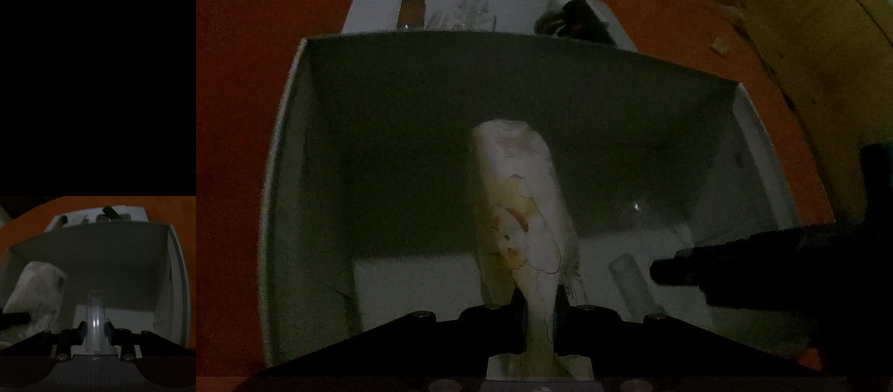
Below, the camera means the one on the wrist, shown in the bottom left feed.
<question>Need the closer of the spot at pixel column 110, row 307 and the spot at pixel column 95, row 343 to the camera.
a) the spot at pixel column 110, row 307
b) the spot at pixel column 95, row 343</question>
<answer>b) the spot at pixel column 95, row 343</answer>
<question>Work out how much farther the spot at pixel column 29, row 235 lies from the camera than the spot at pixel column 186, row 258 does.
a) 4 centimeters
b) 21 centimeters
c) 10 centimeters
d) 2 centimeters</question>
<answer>b) 21 centimeters</answer>
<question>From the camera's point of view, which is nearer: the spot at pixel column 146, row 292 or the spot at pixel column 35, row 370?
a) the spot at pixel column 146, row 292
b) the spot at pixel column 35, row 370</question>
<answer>b) the spot at pixel column 35, row 370</answer>
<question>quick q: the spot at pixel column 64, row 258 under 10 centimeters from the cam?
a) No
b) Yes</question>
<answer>a) No</answer>
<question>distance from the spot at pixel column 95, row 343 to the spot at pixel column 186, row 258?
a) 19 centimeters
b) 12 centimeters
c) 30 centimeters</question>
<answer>c) 30 centimeters</answer>
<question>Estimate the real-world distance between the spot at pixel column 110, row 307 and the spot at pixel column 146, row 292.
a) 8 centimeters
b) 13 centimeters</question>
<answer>a) 8 centimeters</answer>
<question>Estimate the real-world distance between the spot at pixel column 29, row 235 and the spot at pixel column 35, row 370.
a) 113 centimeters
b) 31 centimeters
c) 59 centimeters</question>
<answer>c) 59 centimeters</answer>
